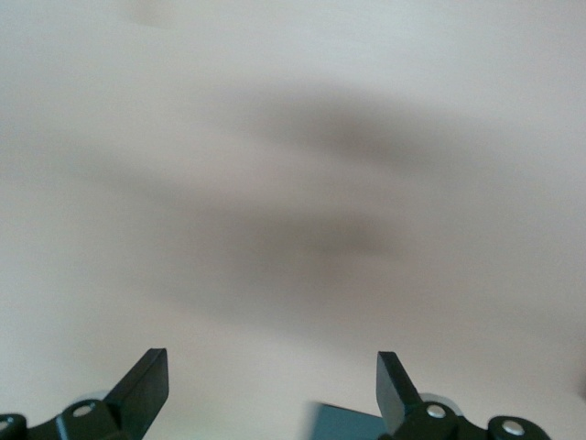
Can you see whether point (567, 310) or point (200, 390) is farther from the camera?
point (200, 390)

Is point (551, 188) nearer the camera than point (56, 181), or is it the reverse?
point (551, 188)

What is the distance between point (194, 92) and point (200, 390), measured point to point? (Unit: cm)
34.2 cm

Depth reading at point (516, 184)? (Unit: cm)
27.0 cm

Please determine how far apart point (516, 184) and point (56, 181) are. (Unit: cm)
40.6 cm

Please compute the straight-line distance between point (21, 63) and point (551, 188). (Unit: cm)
43.8 cm

